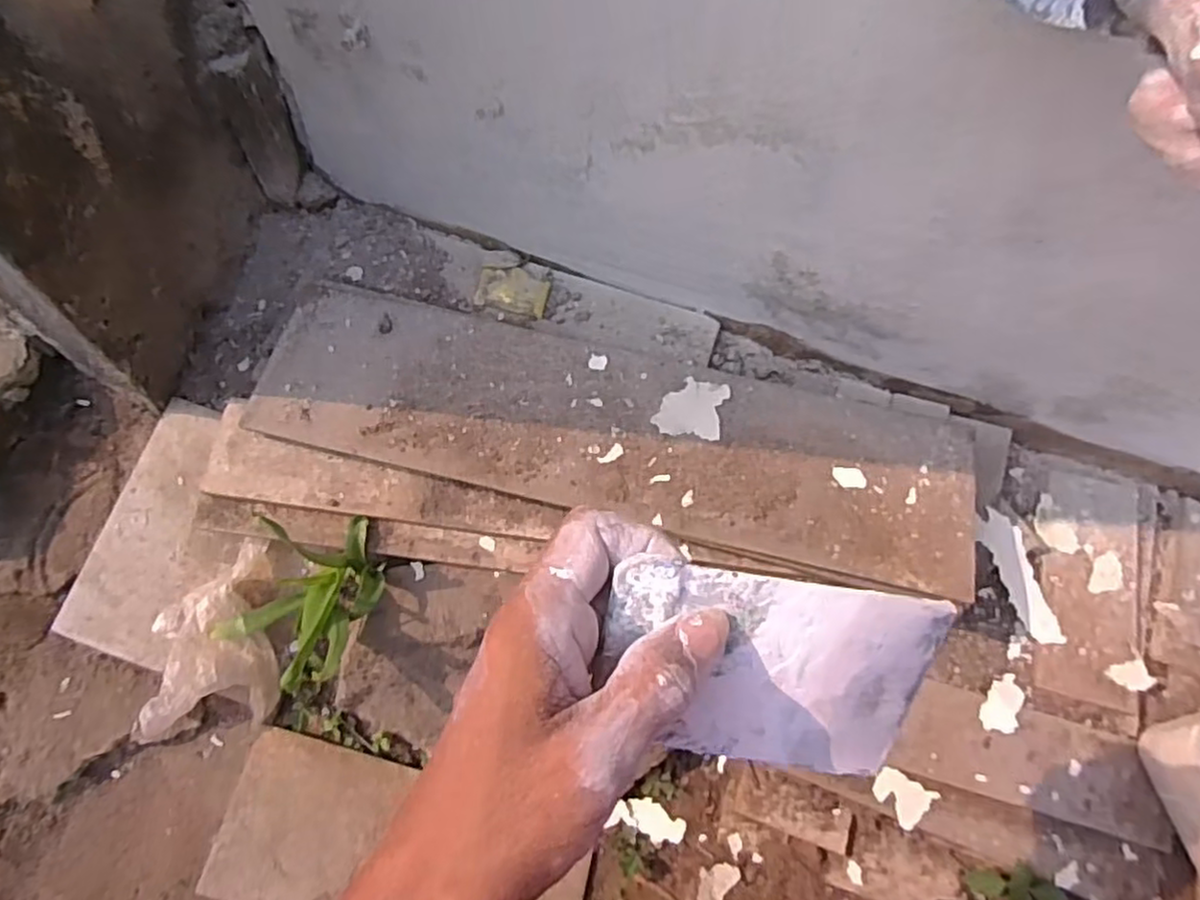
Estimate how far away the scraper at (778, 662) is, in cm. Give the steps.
Opposite edges: (601, 630), (923, 680)
Actual size ≈ 10.8 cm
Size in pixels = sqrt((923 - 601)^2 + (680 - 630)^2) = 326 px
Focal length ≈ 710 px
Depth = focal length * actual size / size in pixels = 710 * 10.8 / 326 = 23.5 cm
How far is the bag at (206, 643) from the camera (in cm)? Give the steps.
Opposite edges: (255, 542), (256, 724)
Actual size ≈ 15.6 cm
Size in pixels = sqrt((256 - 255)^2 + (724 - 542)^2) = 182 px
Depth = focal length * actual size / size in pixels = 710 * 15.6 / 182 = 60.9 cm
